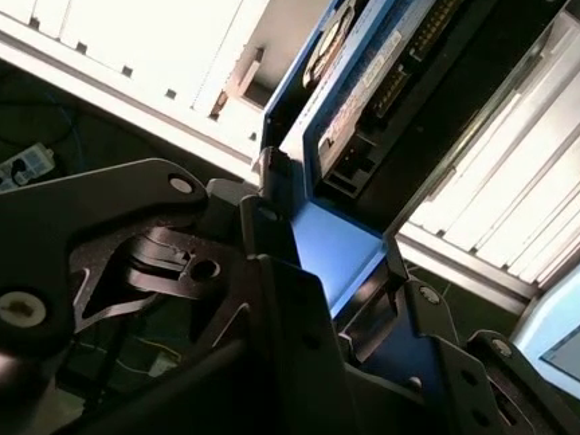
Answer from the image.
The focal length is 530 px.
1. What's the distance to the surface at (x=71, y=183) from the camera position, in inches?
3.7 inches
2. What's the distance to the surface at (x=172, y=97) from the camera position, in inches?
17.9 inches
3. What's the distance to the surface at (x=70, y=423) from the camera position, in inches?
2.4 inches
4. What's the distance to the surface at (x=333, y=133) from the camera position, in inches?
5.7 inches
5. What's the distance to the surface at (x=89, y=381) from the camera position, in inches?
62.0 inches
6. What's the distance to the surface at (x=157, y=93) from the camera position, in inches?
17.7 inches
